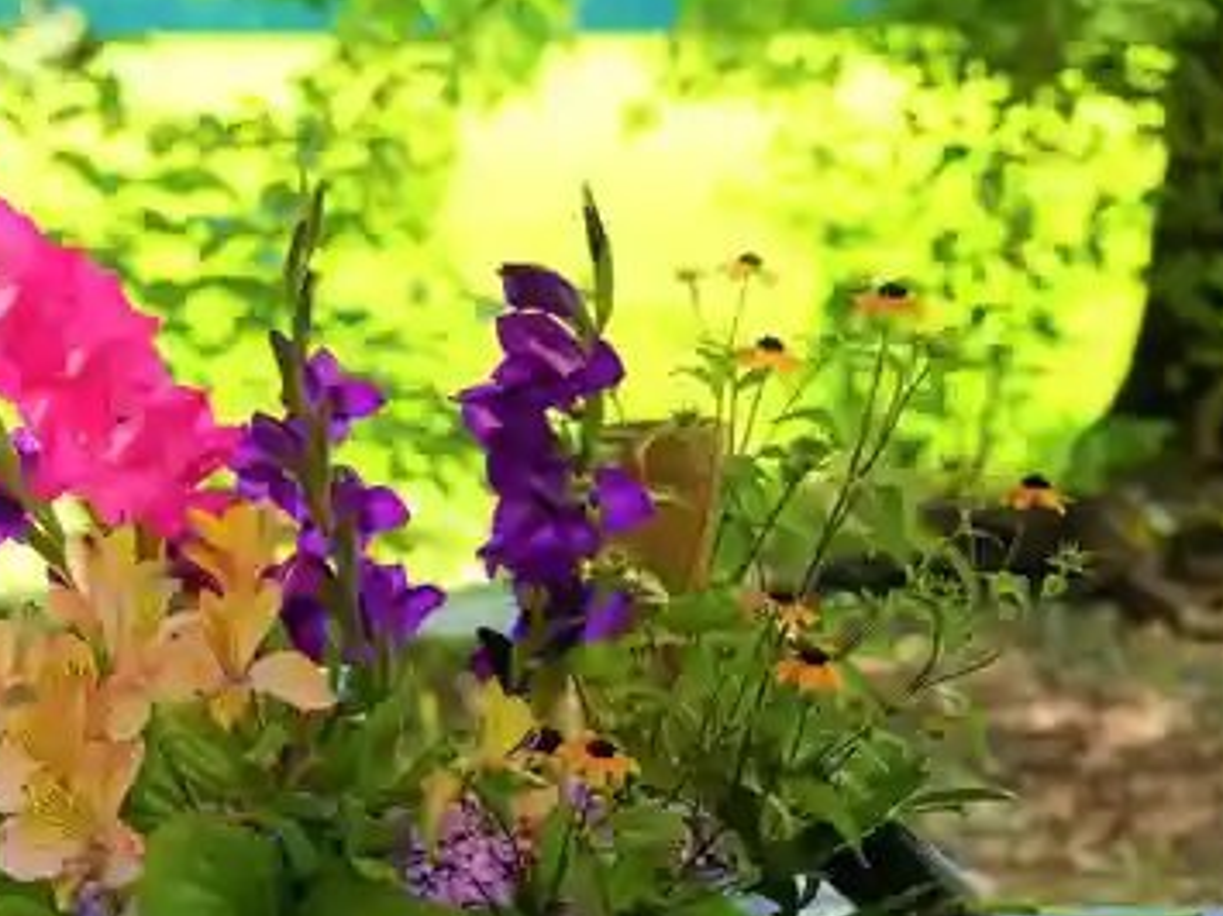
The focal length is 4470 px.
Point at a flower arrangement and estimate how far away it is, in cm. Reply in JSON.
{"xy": [387, 807], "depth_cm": 248.2}
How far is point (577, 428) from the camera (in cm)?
251.9
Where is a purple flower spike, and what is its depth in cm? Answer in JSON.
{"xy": [346, 521], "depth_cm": 245.5}
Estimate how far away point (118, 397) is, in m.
2.466
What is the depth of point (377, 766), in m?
2.459
